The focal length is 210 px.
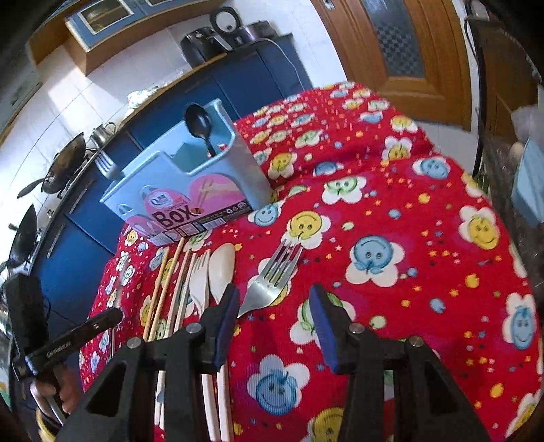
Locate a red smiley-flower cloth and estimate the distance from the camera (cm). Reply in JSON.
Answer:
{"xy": [390, 210], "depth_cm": 13.7}

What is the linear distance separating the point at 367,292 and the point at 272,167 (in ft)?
0.600

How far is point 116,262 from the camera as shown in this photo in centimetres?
31.6

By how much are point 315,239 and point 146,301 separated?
205 millimetres

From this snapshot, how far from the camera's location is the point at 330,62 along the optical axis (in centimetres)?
100.2

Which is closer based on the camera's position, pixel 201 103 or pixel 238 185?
pixel 238 185

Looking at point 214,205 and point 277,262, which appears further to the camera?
point 214,205

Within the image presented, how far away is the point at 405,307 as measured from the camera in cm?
9.6

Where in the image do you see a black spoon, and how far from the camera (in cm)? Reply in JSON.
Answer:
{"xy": [200, 125], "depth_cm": 17.8}

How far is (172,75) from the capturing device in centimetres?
95.5

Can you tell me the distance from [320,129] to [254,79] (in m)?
0.986

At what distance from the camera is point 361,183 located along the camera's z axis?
163 mm

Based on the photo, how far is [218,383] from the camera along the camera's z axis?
11.1 centimetres

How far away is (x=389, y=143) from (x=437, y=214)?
0.114m

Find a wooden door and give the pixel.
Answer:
[401,50]

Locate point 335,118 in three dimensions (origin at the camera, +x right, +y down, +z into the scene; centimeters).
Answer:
(8.8, -16.5, 25.0)

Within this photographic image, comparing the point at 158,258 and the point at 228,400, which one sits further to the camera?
the point at 158,258

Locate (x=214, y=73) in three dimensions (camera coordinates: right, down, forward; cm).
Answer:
(-27.3, -76.1, 72.6)

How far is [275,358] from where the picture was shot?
11.3cm

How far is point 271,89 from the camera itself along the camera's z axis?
1.006 m
